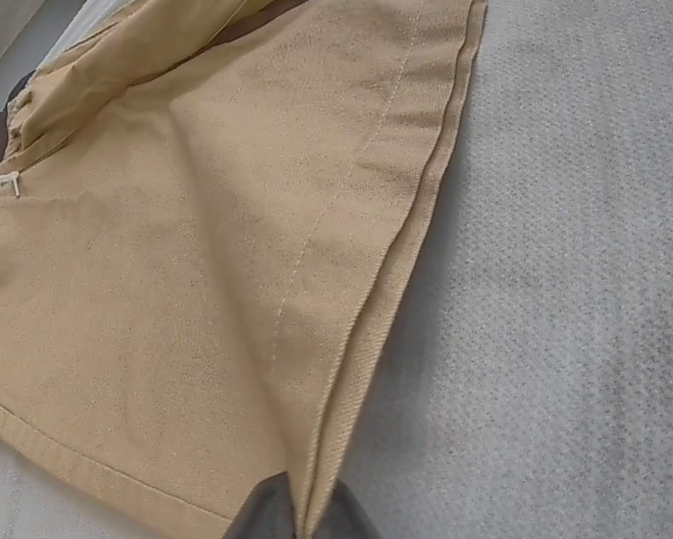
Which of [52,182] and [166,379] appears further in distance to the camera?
[52,182]

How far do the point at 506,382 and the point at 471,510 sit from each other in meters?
0.028

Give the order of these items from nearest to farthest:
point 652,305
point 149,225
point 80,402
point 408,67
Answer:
1. point 652,305
2. point 408,67
3. point 80,402
4. point 149,225

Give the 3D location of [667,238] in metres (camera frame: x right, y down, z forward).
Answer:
(0.072, -0.006, 0.083)

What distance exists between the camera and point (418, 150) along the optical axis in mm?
124

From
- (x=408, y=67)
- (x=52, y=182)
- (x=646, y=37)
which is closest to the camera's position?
(x=646, y=37)

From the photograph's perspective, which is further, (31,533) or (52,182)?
(52,182)

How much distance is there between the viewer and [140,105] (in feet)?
0.780

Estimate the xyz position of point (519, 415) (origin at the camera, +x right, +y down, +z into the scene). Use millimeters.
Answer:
(39, 31, 89)

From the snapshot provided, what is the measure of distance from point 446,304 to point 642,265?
46 millimetres

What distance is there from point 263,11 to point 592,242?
0.200m

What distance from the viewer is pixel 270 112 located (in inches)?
6.13

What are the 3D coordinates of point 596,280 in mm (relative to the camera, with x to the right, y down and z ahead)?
(57, 3, 90)

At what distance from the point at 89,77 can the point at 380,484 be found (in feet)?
0.885

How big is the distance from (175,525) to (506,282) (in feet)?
0.382

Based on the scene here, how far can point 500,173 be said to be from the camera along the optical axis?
113 millimetres

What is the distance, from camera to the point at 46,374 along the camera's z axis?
179mm

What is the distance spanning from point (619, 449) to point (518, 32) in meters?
0.122

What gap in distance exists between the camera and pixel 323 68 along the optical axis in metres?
0.156

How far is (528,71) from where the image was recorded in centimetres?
12.0

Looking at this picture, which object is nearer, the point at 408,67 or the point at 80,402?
the point at 408,67

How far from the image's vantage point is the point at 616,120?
9.9cm

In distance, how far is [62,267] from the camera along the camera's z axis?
213mm
